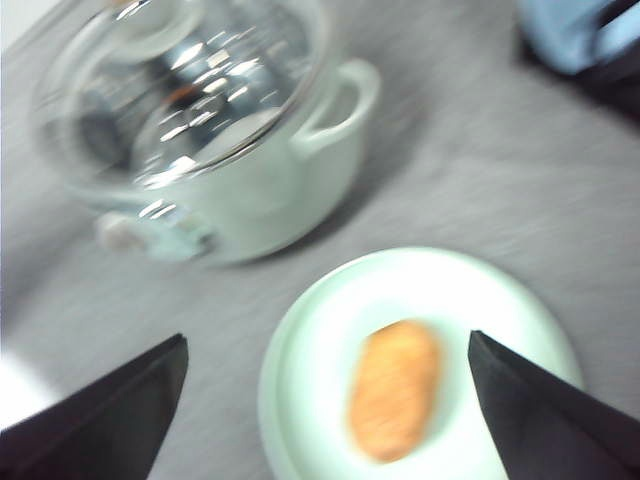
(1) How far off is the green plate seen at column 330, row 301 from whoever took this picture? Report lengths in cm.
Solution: Approximately 35.4 centimeters.
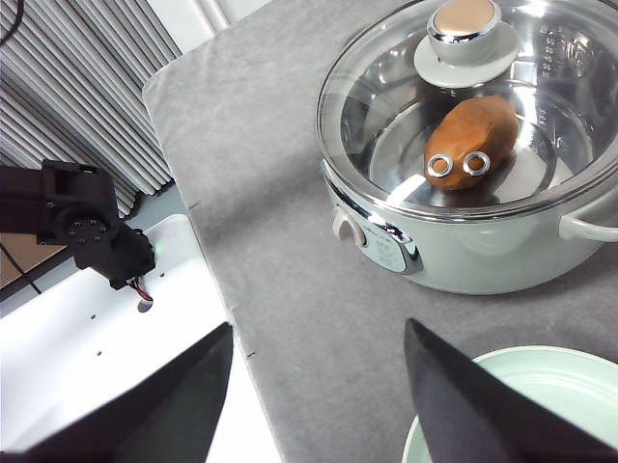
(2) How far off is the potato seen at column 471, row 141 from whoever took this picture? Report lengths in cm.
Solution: Approximately 34.7 centimeters.
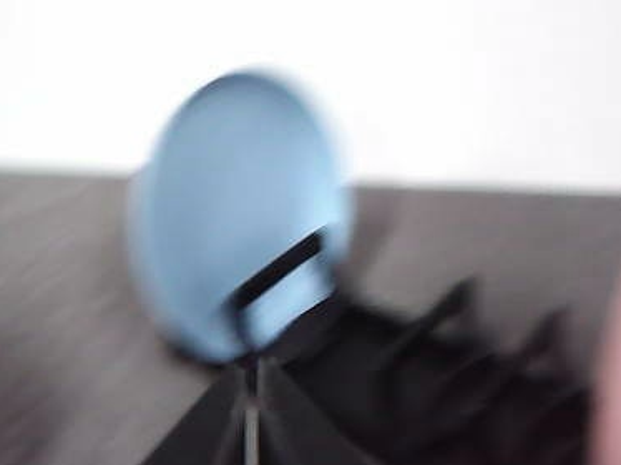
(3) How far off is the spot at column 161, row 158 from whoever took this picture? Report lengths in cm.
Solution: Approximately 45.9 centimeters.
